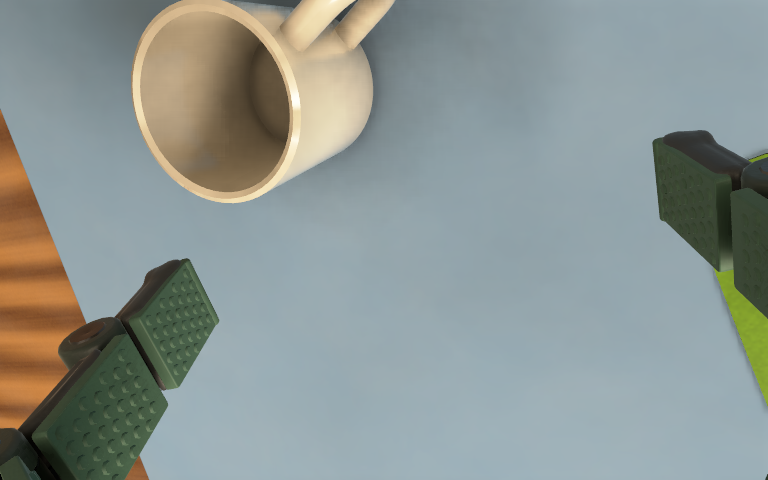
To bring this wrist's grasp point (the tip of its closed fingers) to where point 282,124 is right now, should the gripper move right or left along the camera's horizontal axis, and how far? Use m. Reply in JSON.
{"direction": "left", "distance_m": 0.056}

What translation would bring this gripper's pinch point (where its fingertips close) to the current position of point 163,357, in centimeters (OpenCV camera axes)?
(-6.9, 3.2, -1.7)

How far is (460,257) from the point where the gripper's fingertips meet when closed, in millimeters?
91

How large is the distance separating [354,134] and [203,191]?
69mm

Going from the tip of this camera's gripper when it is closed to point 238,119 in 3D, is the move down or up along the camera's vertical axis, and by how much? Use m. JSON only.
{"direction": "up", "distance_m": 0.052}

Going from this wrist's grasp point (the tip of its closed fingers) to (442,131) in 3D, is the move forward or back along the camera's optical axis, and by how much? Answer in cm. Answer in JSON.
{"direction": "forward", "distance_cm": 7.1}

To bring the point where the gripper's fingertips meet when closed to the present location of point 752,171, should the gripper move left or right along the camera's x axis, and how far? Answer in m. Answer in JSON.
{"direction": "right", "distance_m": 0.068}

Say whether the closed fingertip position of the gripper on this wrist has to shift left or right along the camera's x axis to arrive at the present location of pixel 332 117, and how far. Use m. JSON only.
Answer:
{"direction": "left", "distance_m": 0.028}

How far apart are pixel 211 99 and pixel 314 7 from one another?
0.080 m

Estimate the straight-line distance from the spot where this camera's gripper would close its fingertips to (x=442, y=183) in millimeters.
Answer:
84

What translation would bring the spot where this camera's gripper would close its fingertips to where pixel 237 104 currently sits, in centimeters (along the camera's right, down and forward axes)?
(-7.4, -5.9, 8.2)

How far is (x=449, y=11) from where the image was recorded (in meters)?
0.224

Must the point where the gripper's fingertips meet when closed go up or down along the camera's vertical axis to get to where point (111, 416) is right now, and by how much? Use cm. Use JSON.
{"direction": "down", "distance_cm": 4.0}

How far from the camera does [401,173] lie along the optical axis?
0.254 meters

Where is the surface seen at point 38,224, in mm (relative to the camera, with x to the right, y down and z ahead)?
(-224, -10, 369)

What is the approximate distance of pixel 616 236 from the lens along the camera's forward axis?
230 millimetres

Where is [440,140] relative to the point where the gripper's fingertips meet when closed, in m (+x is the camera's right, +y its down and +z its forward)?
(0.015, -0.042, 0.073)

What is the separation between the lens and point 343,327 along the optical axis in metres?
0.294

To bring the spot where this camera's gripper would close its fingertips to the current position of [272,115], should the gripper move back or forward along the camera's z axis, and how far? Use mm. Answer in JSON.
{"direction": "forward", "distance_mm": 91}

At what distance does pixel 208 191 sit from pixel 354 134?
68 millimetres
